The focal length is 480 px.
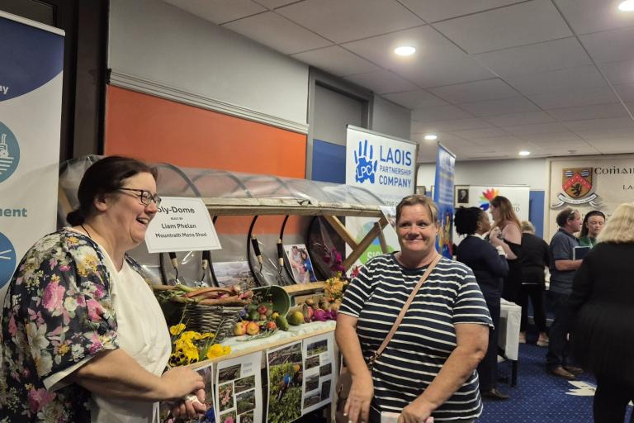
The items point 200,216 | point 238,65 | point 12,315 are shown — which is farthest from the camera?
point 238,65

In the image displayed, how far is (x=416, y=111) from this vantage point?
5453 mm

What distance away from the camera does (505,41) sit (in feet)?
10.4

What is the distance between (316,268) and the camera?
349cm

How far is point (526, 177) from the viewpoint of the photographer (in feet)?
29.8

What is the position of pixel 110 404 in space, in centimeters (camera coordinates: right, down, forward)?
(-50, 46, 115)

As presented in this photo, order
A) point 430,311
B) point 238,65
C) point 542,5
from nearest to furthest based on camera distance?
1. point 430,311
2. point 542,5
3. point 238,65

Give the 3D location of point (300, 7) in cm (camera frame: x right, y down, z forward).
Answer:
(-9, -118, 277)

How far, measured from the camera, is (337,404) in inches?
70.1

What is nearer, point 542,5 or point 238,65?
point 542,5

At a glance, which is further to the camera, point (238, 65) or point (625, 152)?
point (625, 152)

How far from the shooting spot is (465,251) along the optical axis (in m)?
3.24

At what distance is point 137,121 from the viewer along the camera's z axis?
2.77m

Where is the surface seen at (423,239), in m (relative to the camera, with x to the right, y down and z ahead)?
(0.36, 0.09, 1.64)

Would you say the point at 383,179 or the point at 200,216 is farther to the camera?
the point at 383,179

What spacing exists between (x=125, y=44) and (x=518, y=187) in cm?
751

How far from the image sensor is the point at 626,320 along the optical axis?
2.12m

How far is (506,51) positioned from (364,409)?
280 cm

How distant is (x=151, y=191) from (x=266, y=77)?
8.04 feet

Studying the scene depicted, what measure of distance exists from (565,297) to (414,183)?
1.70 metres

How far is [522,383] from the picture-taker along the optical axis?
393cm

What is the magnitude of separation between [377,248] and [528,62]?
6.02 feet

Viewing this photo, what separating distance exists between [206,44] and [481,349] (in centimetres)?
254
